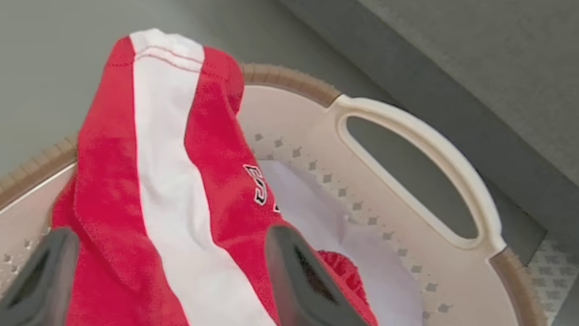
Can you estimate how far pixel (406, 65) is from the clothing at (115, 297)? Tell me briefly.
The actual distance between the clothing at (115, 297) and pixel (406, 65) is close to 12.1 inches.
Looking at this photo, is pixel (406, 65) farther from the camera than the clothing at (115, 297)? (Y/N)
Y
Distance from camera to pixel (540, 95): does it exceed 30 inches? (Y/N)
N
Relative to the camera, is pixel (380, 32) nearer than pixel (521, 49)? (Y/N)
N
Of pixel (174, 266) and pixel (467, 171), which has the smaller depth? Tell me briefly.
Depth-wise, of pixel (174, 266) and pixel (467, 171), the nearer is pixel (174, 266).
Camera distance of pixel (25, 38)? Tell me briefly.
The z-distance from the camera to pixel (25, 38) is 17.1 inches.
